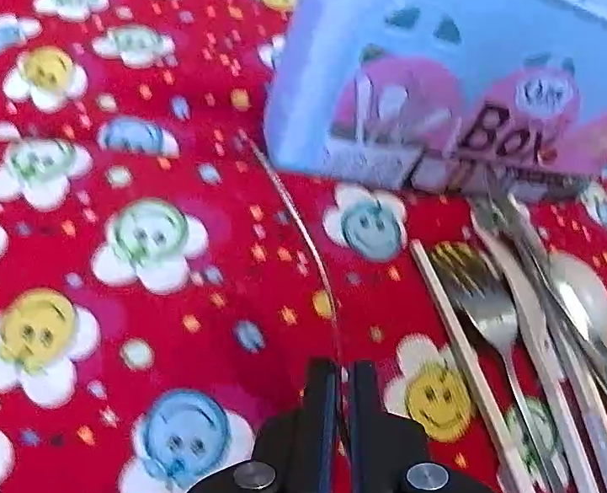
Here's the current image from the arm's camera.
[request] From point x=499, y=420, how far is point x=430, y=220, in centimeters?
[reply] 9.3 centimeters
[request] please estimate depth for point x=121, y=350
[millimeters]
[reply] 151 millimeters
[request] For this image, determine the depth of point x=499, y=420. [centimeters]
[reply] 16.2 centimeters
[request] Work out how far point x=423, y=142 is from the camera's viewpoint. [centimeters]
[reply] 21.2 centimeters
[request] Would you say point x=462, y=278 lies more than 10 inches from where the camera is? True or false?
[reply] false
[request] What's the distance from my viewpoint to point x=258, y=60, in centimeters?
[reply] 26.0 centimeters
